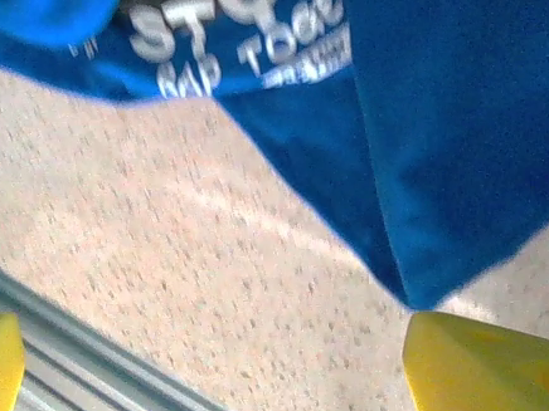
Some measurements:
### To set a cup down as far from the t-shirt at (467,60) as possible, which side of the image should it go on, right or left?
Left.

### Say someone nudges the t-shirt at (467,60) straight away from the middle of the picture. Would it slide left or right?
Right.

